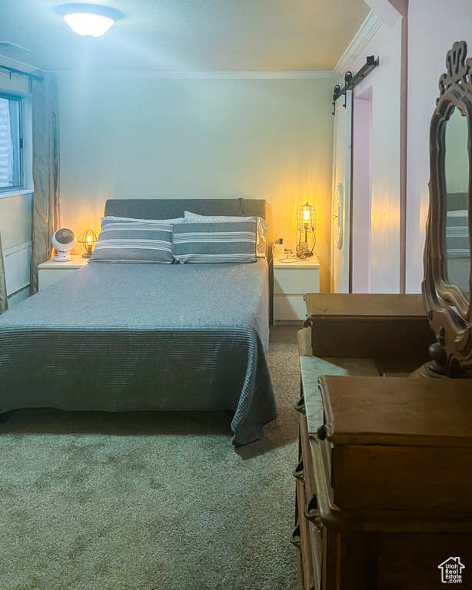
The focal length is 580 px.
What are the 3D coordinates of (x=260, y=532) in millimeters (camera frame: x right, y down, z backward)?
(86, 843, -2059)

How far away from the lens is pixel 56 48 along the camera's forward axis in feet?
13.3

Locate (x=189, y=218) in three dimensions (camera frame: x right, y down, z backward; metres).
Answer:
(-0.40, -0.65, -4.96)

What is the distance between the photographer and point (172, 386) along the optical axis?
285 cm

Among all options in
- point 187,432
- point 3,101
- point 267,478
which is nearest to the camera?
point 267,478

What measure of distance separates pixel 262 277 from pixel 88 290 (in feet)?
3.94

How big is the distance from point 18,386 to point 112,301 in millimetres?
721

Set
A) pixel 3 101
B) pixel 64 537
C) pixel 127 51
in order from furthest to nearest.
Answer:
pixel 3 101, pixel 127 51, pixel 64 537

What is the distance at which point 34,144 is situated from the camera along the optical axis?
16.4ft

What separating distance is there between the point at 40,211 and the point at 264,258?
2011 mm

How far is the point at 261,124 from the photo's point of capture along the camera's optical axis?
512 centimetres

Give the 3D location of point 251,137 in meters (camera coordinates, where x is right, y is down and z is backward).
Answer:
(0.14, -1.39, -5.14)

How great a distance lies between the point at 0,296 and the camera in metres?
4.43

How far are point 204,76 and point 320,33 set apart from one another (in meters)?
1.69

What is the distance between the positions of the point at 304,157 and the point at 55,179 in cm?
222

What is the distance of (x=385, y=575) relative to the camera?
34.8 inches

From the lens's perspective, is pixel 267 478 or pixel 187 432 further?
pixel 187 432

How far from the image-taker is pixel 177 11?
3.10 metres

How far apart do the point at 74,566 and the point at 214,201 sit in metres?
3.67

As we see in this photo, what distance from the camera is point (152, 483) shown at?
240 centimetres

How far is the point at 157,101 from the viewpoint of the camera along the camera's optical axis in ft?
16.8

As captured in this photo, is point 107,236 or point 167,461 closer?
point 167,461

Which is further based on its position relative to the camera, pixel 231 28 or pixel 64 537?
pixel 231 28
